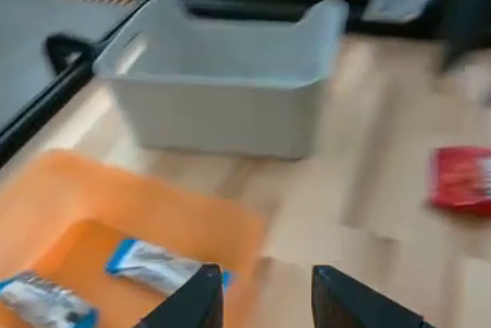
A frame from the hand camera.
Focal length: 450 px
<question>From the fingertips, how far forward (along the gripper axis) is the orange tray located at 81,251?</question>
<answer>21.3 centimeters.</answer>
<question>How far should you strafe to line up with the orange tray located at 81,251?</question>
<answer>Left by 12.4 centimeters.</answer>
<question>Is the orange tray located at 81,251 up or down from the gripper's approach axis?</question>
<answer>Down.</answer>
